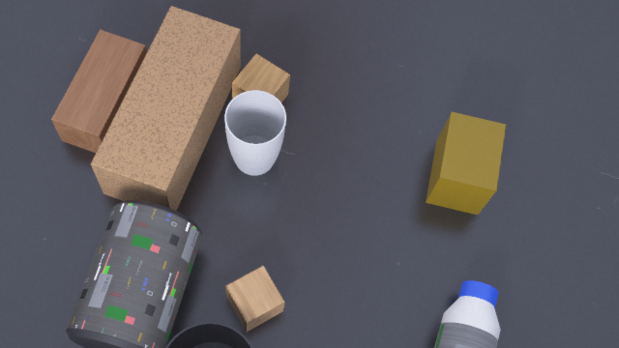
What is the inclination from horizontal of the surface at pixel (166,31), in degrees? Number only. 0
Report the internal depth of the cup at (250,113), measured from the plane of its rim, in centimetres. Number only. 7.1
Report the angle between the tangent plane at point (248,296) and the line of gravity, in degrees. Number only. 90
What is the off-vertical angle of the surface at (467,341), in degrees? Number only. 81
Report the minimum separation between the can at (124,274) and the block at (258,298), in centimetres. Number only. 2.9
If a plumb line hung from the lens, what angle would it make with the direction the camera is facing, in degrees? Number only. 23
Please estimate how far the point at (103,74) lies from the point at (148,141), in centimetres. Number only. 8.8
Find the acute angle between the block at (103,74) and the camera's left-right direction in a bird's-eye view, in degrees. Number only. 71
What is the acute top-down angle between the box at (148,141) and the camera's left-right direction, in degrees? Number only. 71
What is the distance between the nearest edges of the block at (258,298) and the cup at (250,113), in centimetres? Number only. 8.6
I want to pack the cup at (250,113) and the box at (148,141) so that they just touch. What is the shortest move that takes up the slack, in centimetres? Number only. 2.0
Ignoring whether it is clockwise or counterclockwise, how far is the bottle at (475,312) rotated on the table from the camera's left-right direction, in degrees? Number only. 72
